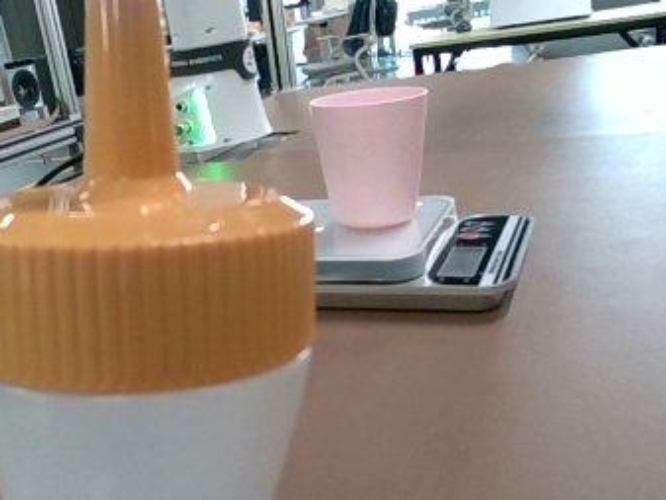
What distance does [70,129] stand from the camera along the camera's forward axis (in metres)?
1.997

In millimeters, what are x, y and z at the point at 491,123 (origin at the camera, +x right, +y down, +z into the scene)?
(199, -161, 1037)

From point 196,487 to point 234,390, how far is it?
13 millimetres

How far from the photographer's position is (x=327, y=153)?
0.509m

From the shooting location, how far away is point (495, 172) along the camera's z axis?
0.787m

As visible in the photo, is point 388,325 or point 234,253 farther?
point 388,325

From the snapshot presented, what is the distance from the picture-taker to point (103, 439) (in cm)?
8.3

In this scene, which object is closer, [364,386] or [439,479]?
[439,479]

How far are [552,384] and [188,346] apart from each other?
0.318 m

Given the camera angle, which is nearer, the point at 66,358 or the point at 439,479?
the point at 66,358

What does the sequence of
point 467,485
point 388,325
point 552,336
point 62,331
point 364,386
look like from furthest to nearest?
point 388,325
point 552,336
point 364,386
point 467,485
point 62,331

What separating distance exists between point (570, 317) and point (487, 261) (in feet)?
0.210

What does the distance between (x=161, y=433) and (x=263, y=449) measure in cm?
1.6

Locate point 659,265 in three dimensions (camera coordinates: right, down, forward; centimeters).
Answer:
(19.9, 1.1, 50.3)

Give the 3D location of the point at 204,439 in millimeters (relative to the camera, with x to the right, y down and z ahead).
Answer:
(-15, 22, 87)

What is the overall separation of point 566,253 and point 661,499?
0.889 ft

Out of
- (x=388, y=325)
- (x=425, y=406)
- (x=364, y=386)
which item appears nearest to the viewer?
(x=425, y=406)

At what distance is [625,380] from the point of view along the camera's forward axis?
0.371m

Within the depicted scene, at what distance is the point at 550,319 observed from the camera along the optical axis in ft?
1.458

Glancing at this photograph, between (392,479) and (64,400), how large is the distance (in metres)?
0.247

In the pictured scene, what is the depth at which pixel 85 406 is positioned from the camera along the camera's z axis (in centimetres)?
8.1

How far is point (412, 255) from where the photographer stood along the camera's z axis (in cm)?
46.7

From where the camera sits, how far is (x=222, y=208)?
9.1 cm
